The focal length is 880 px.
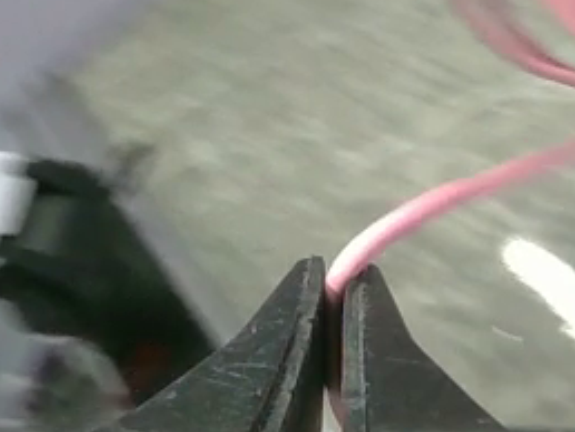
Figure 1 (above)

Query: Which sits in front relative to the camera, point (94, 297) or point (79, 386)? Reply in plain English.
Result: Between point (94, 297) and point (79, 386), the lens is nearest to point (94, 297).
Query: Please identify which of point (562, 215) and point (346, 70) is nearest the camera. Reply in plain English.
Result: Of point (346, 70) and point (562, 215), the one nearer the lens is point (562, 215).
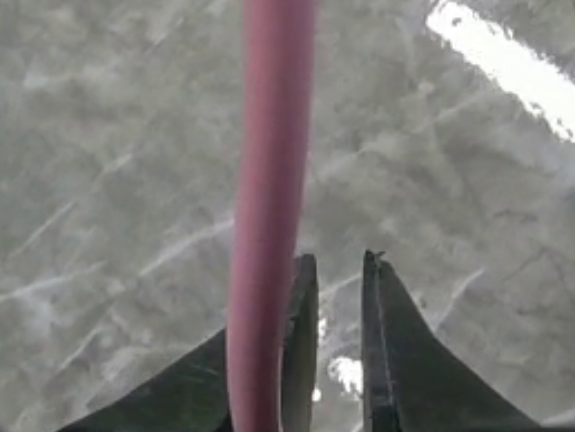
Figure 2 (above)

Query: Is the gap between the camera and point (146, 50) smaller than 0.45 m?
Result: Yes.
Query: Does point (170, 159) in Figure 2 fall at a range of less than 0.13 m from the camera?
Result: No.
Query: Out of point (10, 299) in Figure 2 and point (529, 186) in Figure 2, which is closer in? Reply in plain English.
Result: Of point (10, 299) in Figure 2 and point (529, 186) in Figure 2, the camera is closer to point (529, 186) in Figure 2.
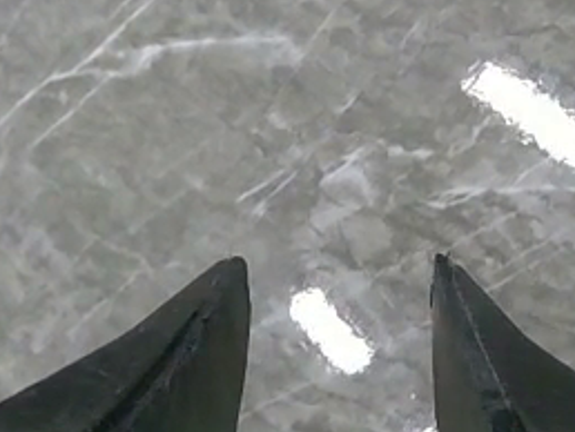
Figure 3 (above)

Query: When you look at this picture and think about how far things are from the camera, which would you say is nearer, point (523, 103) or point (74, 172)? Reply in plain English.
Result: Between point (523, 103) and point (74, 172), the lens is nearest to point (523, 103).
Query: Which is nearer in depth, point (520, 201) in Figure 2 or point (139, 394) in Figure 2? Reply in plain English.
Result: Of point (520, 201) in Figure 2 and point (139, 394) in Figure 2, nearest the camera position is point (139, 394) in Figure 2.
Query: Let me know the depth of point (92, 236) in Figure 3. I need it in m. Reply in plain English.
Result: The z-distance from the camera to point (92, 236) in Figure 3 is 0.404 m.
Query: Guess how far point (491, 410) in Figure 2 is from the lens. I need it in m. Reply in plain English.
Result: Seen from the camera, point (491, 410) in Figure 2 lies at a depth of 0.083 m.
